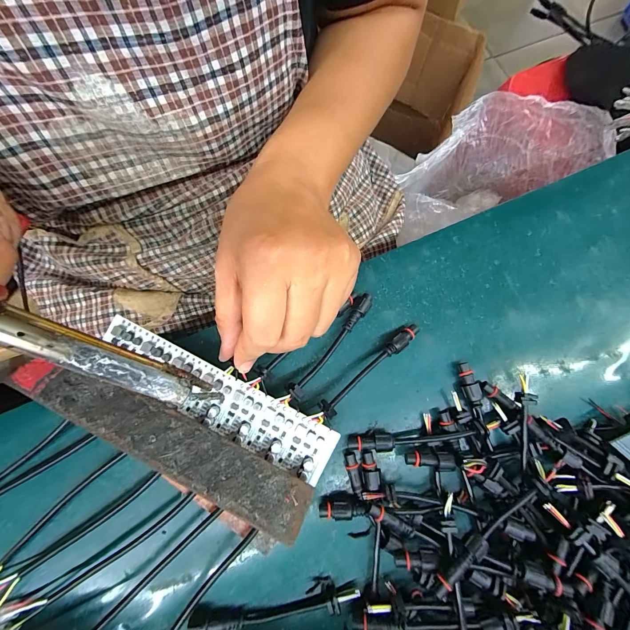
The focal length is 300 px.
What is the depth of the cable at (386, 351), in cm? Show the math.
Edge pixels: (316, 420), (415, 324)
Actual span ≈ 10.0 cm
Apparent span = √((415 - 316)² + (420 - 324)²) = 138 px
Depth = focal length · actual span / apparent span = 300 · 10.0 / 138 = 21.7 cm
